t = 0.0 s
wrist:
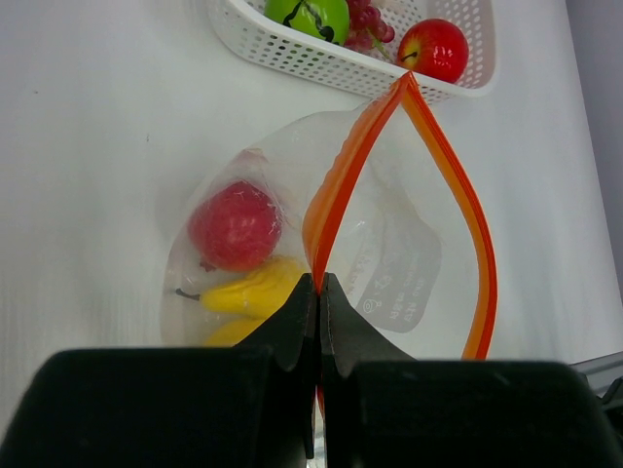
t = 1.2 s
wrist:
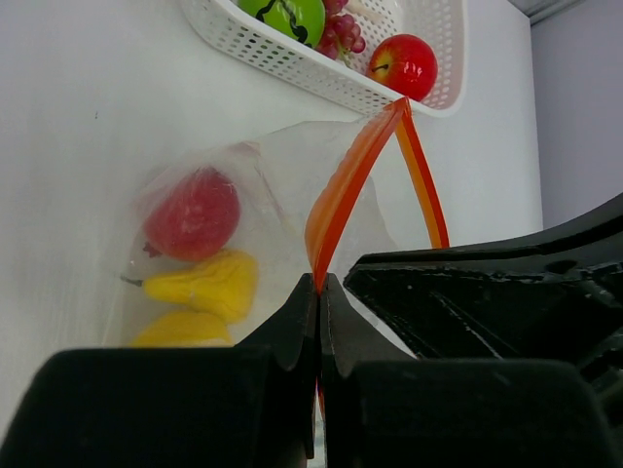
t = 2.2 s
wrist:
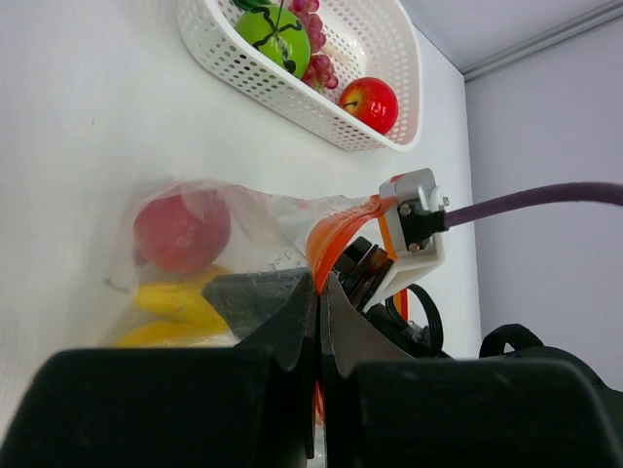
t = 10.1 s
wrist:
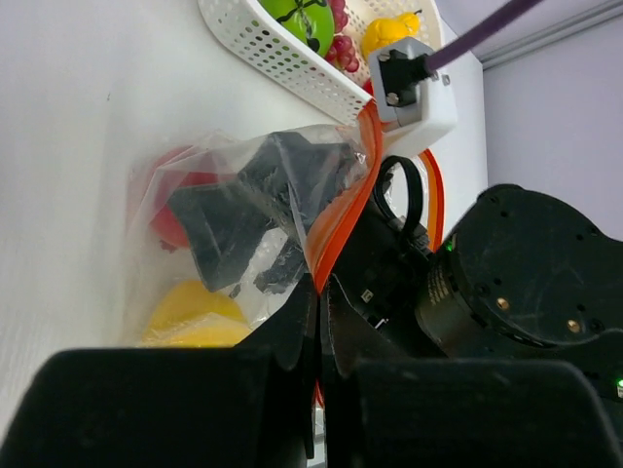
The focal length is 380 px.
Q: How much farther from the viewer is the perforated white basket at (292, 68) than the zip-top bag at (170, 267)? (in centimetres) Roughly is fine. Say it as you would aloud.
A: Six centimetres
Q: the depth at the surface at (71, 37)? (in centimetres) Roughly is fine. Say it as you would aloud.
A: Twenty-eight centimetres
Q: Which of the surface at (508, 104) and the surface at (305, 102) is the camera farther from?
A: The surface at (508, 104)
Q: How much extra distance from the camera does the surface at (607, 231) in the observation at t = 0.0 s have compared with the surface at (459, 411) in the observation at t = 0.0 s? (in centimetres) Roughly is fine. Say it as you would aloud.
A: Sixty-three centimetres
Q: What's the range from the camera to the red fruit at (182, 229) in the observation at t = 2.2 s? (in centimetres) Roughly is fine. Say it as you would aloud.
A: Thirty-three centimetres
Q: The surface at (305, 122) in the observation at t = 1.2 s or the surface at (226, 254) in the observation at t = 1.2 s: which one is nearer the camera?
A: The surface at (226, 254) in the observation at t = 1.2 s
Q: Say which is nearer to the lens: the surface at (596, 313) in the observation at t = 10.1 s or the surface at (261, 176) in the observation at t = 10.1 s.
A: The surface at (596, 313) in the observation at t = 10.1 s
